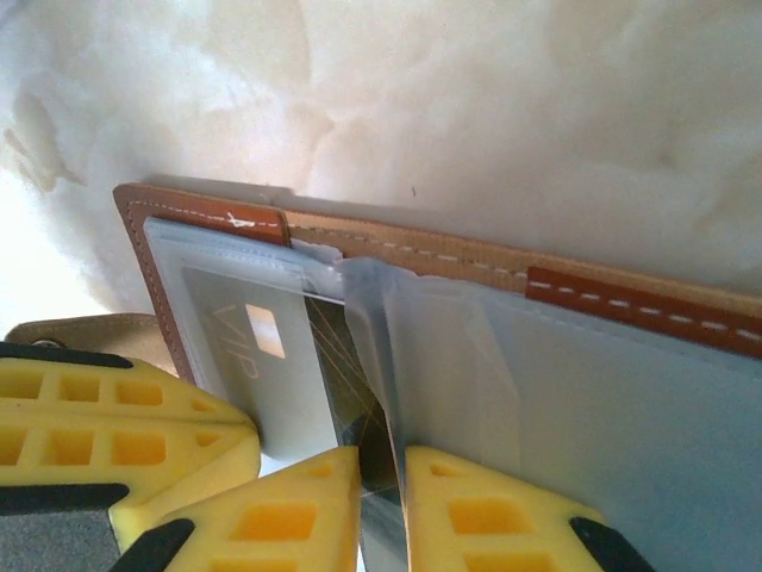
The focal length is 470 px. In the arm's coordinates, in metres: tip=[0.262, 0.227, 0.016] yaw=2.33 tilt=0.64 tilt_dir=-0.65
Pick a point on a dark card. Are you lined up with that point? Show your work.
Dark card: pixel (351, 381)
Spot straight below the gripper: (387, 464)
Offset right in the picture ≈ -0.009 m
Offset up in the picture ≈ 0.017 m
Picture right, in the arm's axes = (cos(yaw), sin(yaw)) = (cos(2.33), sin(2.33)) = (-0.688, 0.725)
Picture up, in the arm's axes = (-sin(yaw), cos(yaw)) = (-0.725, -0.688)
Move = offset right * picture right + offset up * picture up = -0.009 * (-0.688, 0.725) + 0.017 * (-0.725, -0.688) = (-0.006, -0.018) m
Target = tip + move = (0.262, 0.227) + (-0.006, -0.018) = (0.256, 0.209) m
Distance to move = sqrt((-0.006)^2 + (-0.018)^2) = 0.019 m
Lined up (within 0.02 m)? 0.019 < 0.02, so yes
